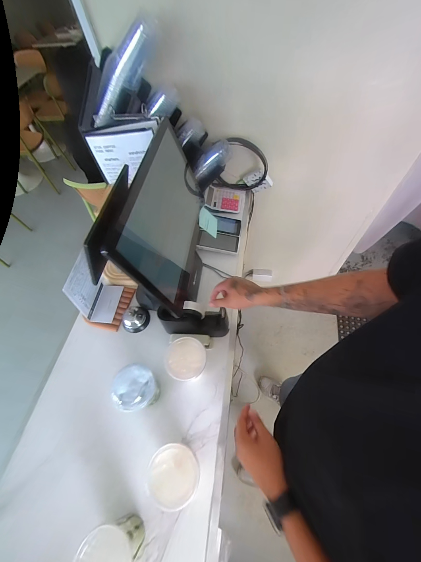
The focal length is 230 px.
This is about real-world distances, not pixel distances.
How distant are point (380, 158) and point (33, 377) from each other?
92.95 inches

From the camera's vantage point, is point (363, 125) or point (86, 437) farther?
point (363, 125)

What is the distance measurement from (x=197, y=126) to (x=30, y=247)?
2014 mm

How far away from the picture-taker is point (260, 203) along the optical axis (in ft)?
3.80

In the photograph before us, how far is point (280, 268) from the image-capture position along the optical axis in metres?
1.46

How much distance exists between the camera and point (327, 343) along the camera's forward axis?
4.636 feet

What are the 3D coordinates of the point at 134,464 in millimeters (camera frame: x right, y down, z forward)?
(-175, 421, 536)

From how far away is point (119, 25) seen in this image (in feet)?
1.89

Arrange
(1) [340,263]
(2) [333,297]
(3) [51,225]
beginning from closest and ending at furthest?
(2) [333,297] → (1) [340,263] → (3) [51,225]

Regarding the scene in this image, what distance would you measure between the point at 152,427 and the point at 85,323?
358mm

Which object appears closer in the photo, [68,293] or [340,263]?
[68,293]

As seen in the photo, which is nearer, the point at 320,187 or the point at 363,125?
the point at 363,125

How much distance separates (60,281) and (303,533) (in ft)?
8.01

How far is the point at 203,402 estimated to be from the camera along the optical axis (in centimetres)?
58.6

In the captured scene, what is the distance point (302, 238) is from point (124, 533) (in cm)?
129.1

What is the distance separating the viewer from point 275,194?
1.11 meters

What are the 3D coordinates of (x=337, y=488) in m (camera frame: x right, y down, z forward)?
(0.141, 0.230, 0.260)

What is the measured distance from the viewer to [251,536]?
1.06 meters

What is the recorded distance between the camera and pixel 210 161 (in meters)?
0.79

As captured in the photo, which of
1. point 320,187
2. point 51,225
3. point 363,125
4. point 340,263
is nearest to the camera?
point 363,125

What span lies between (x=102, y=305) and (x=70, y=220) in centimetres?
203.1

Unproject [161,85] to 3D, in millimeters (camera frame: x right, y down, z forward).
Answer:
(-143, -574, 686)

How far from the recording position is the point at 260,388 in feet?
4.41
